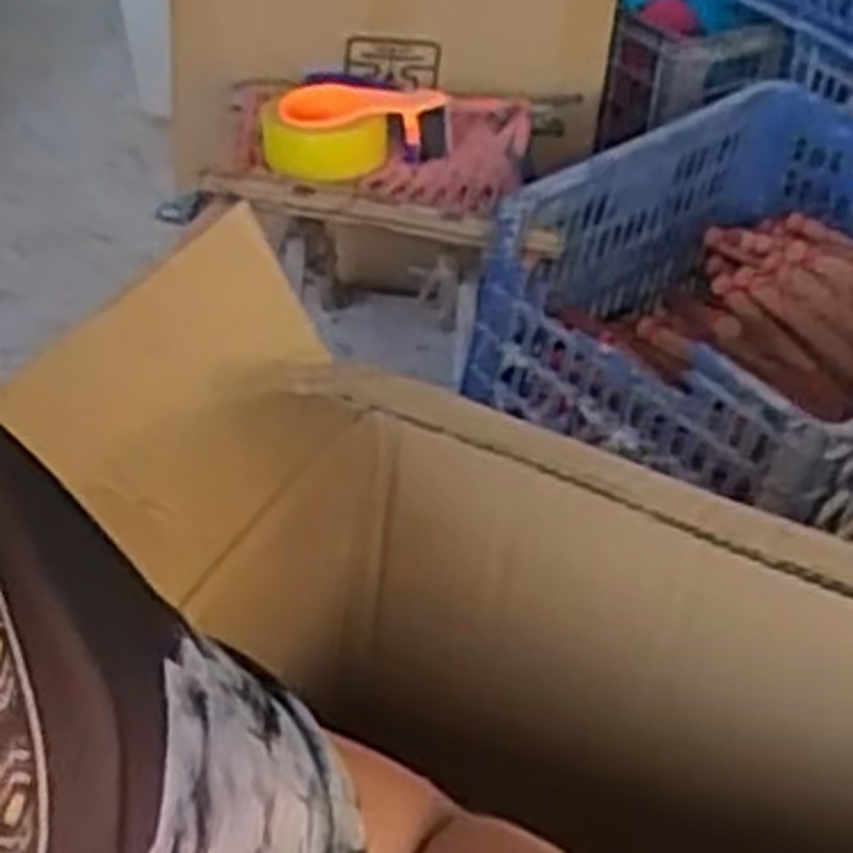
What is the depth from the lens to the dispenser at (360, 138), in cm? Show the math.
Opposite edges: (262, 109), (445, 109)
Real size across the line of sight ≈ 17.4 cm
Apparent size = 445 - 262 = 183 px
Focal length ≈ 1410 px
Distance from the camera = focal length * real size / apparent size = 1410 * 17.4 / 183 = 134.1 cm
